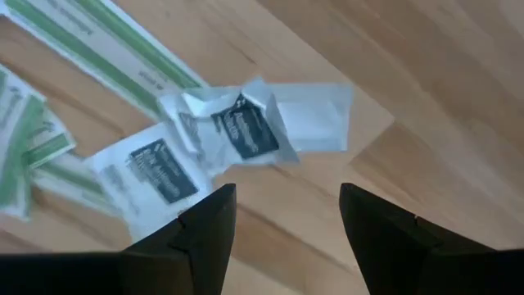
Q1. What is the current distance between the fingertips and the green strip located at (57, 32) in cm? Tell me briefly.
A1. Close to 12.3 centimeters.

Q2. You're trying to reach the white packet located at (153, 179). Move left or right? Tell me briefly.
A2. Left, that's it.

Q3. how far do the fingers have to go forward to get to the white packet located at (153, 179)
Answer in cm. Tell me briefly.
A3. The white packet located at (153, 179): 3.8 centimeters.

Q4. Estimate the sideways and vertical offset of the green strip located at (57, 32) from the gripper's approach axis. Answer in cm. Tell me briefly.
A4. You'd move 10.2 centimeters to the left and 6.3 centimeters up.

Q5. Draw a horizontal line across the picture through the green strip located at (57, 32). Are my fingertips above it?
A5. No.

